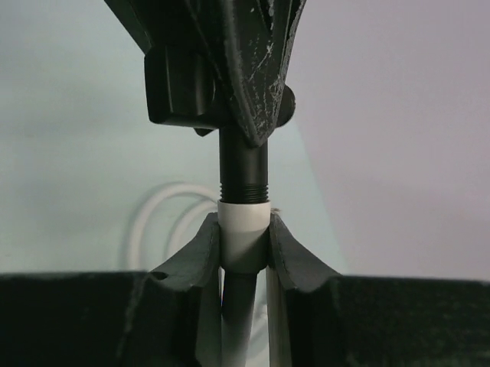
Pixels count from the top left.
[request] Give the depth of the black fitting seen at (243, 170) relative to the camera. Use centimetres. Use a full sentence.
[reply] The z-distance from the camera to the black fitting seen at (243, 170) is 11.8 centimetres.
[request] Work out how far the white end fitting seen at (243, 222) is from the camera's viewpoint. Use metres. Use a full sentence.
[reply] The white end fitting seen at (243, 222) appears at a camera distance of 0.120 metres.
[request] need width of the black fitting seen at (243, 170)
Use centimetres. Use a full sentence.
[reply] Side to side, the width of the black fitting seen at (243, 170) is about 1.9 centimetres.
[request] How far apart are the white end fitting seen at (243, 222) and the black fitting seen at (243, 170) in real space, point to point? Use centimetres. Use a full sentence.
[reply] The actual distance between the white end fitting seen at (243, 222) and the black fitting seen at (243, 170) is close to 2.1 centimetres.
